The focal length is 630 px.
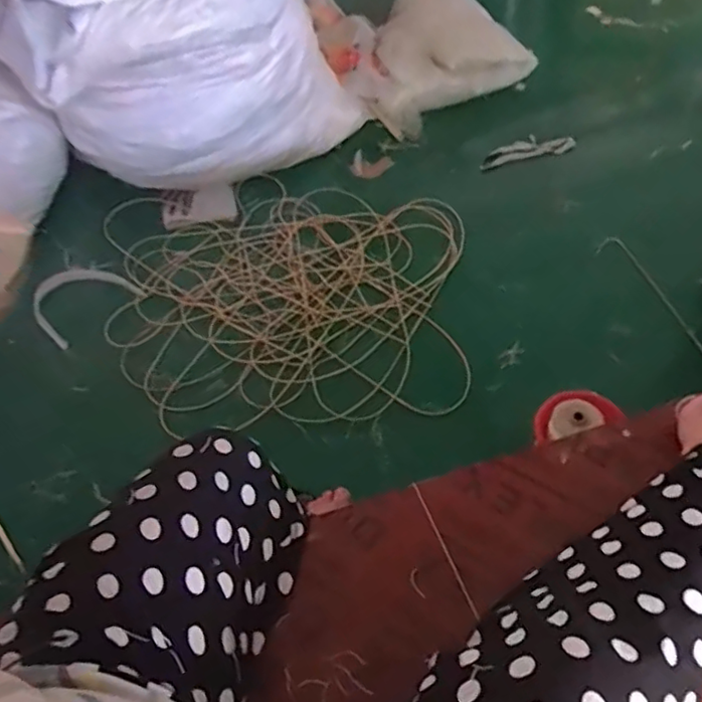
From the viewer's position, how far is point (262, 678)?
55.8 cm

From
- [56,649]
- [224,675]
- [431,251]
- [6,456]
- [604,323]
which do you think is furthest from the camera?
[431,251]

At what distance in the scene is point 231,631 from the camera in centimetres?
51.4

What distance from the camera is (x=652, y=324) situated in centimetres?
157.1

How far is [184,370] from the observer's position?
1.615 meters

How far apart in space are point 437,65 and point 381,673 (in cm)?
194.3

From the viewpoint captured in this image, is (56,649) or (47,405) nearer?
(56,649)

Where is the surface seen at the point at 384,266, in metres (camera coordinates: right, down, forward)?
(0.095, -0.240, 1.767)

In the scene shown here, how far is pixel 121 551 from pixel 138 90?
160.6 centimetres

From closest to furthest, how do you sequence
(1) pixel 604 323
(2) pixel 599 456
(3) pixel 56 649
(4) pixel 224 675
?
1. (3) pixel 56 649
2. (4) pixel 224 675
3. (2) pixel 599 456
4. (1) pixel 604 323

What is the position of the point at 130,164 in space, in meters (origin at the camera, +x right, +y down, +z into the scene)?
(-0.723, -0.611, 2.048)

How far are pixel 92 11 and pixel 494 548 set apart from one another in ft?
5.317

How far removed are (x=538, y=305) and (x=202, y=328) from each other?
901 millimetres

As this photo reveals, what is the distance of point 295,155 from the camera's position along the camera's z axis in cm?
211.6

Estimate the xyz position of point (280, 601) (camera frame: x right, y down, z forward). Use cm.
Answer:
(-6.7, 23.8, 59.3)

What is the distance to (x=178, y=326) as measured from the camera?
1693mm

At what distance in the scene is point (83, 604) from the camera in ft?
1.570

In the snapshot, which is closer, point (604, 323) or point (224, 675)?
point (224, 675)

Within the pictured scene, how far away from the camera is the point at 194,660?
0.481 meters

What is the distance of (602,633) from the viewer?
443 mm

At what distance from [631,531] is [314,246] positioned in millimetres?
1420

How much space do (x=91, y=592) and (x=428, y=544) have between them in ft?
1.005

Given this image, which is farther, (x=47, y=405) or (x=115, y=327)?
(x=115, y=327)
